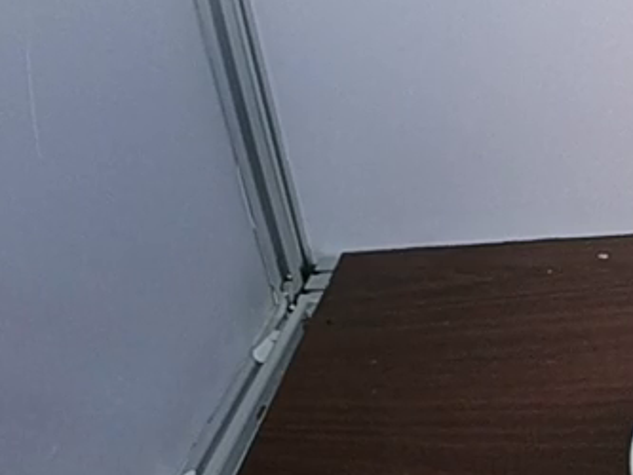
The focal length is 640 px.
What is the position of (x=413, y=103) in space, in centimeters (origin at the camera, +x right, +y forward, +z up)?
(7.1, 46.1, 9.9)

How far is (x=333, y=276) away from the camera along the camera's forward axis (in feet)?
1.573

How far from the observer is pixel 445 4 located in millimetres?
421

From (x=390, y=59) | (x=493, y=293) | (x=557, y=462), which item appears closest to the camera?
(x=557, y=462)

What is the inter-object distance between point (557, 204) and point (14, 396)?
38.8 centimetres

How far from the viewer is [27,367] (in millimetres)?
268

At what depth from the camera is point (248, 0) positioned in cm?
45.8

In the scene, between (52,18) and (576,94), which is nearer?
(52,18)

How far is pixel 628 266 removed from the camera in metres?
0.399

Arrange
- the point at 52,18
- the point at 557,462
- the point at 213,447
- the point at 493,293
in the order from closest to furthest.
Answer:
the point at 557,462, the point at 52,18, the point at 213,447, the point at 493,293

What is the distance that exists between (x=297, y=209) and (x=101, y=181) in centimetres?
21.7

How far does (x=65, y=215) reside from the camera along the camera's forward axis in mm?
306

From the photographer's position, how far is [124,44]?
1.162 ft

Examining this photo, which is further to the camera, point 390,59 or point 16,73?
point 390,59

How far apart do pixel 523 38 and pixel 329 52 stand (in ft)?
0.465

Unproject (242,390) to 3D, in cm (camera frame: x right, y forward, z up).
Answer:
(-5.0, 41.3, -10.1)

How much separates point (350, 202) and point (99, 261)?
23.5cm

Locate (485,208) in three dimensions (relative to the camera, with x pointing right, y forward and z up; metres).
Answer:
(0.130, 0.479, 0.023)

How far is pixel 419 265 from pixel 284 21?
0.208m

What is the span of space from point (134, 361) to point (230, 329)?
120 millimetres

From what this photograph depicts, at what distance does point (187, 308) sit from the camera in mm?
409

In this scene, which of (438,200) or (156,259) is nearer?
(156,259)

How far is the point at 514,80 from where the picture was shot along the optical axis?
1.414 ft
